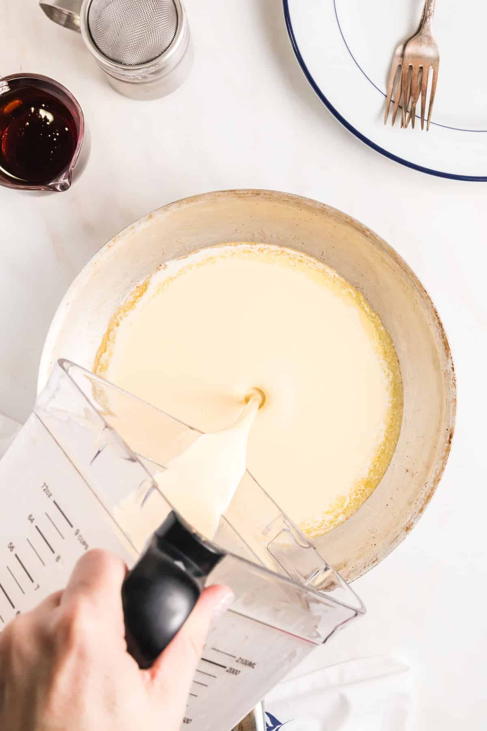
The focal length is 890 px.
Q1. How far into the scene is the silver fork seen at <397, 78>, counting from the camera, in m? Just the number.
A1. 0.613

